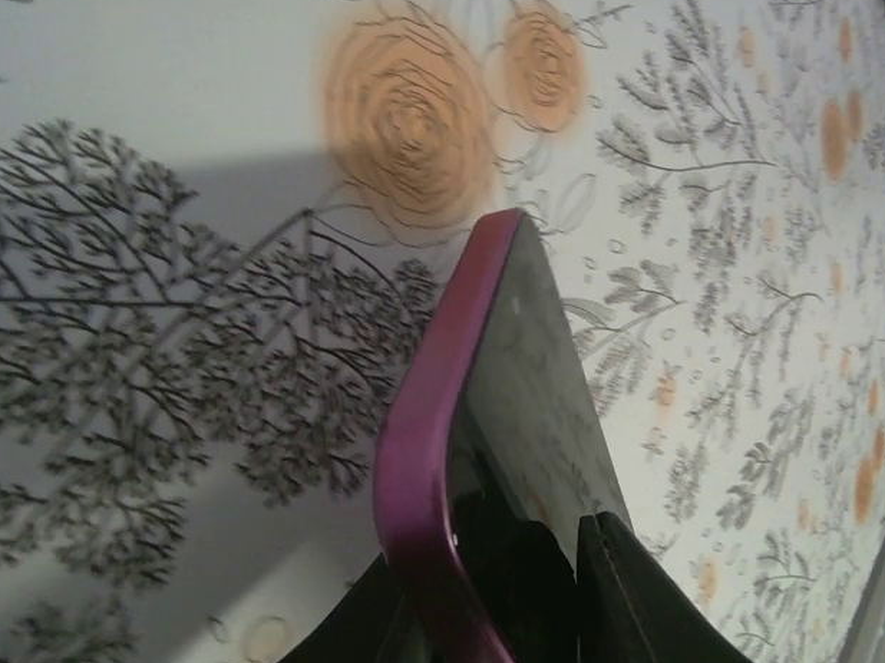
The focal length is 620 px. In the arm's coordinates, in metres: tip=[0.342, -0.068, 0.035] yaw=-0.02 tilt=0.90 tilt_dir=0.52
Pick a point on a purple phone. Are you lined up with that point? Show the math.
Purple phone: pixel (492, 472)
Spot straight below the gripper: (518, 545)
Error right in the image ≈ -0.017 m
Error up in the image ≈ 0.018 m
Image right, in the arm's axes = (cos(yaw), sin(yaw)) = (cos(-0.02), sin(-0.02)) = (1.000, -0.020)
Image up, in the arm's axes = (-sin(yaw), cos(yaw)) = (0.020, 1.000)
Move = error right × image right + error up × image up = -0.017 × (1.000, -0.020) + 0.018 × (0.020, 1.000) = (-0.017, 0.018) m
Goal = tip + move = (0.342, -0.068) + (-0.017, 0.018) = (0.325, -0.050) m
Length of the move = √((-0.017)² + 0.018²) = 0.025 m
Lined up (within 0.02 m)? 0.025 ≥ 0.02, so no
